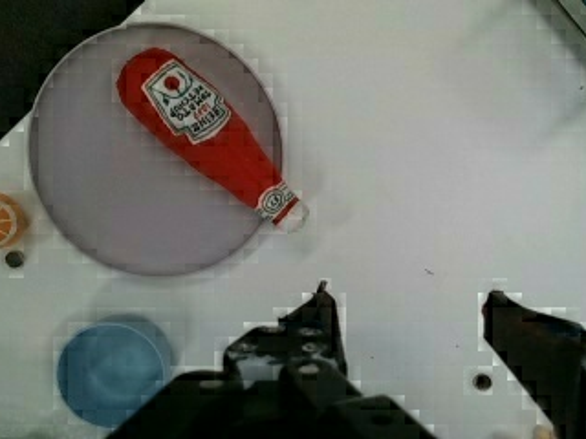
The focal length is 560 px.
depth of pixel (268, 225)
[1] 55.4 centimetres [2] 27.4 centimetres
1
distance from camera to pixel (392, 198)?
[1] 27.1 centimetres [2] 55.5 centimetres [3] 18.9 centimetres [4] 38.8 centimetres
2
Kindly provide the distance between the plate at (99, 211) and pixel (268, 225).
[1] 25.2 centimetres [2] 16.2 centimetres [3] 39.1 centimetres [4] 60.8 centimetres
2
How much is the distance from the tabletop at (456, 165) to the ketchup bottle at (206, 138)?
[1] 43.8 centimetres [2] 24.6 centimetres
2
Can you tell how far the plate at (99, 211) is from the camera?
[1] 54.8 centimetres [2] 25.2 centimetres [3] 119.0 centimetres [4] 11.6 centimetres
1
Range to the ketchup bottle at (206, 138)?
[1] 27.6 centimetres [2] 49.9 centimetres
2
Is pixel (412, 381) farther from the camera than pixel (398, 414), or is it the other way around?
[1] pixel (398, 414) [2] pixel (412, 381)
2
How far is the tabletop at (456, 165) from me, looking through this camera?
[1] 14.6 centimetres [2] 35.6 centimetres [3] 22.8 centimetres [4] 55.5 centimetres
4
